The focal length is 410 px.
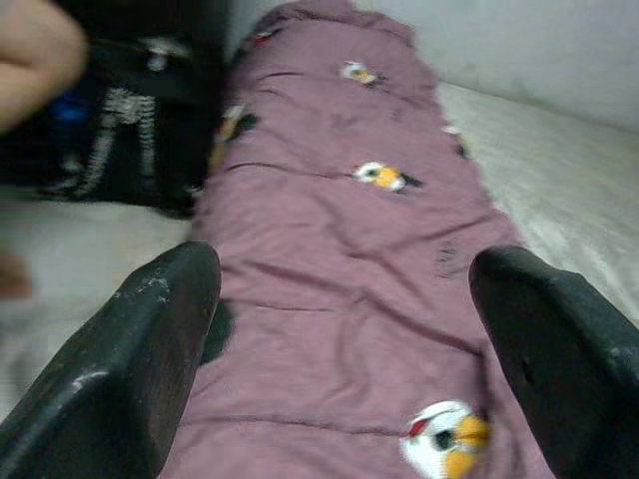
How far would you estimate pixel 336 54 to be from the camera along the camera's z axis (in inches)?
42.38

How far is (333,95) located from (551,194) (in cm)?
54.2

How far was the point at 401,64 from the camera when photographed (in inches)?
45.27

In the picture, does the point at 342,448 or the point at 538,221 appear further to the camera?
the point at 538,221

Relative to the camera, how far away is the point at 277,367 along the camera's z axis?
396mm

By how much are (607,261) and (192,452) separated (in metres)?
0.769

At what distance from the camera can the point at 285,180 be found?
25.91 inches

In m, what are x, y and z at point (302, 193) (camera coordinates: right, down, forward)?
(-0.033, -0.073, 0.636)

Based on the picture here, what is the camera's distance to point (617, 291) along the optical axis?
68.3 cm

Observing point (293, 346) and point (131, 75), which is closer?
point (293, 346)

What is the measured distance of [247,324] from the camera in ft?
1.412

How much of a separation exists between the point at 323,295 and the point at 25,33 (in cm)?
66.5

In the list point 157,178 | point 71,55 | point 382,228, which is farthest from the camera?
point 157,178

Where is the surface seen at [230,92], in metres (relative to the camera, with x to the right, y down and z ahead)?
(-0.240, -0.379, 1.045)

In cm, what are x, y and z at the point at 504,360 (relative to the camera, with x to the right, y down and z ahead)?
(3.9, 2.6, 8.8)

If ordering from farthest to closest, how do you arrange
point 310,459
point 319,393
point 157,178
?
point 157,178 > point 319,393 > point 310,459

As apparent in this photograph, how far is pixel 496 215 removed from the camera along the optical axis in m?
0.713

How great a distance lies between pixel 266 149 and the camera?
2.354 feet

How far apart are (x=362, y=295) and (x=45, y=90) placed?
676 mm

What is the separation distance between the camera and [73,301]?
86.4cm

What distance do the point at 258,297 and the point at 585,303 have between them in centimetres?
41.4

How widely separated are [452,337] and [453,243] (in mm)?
193
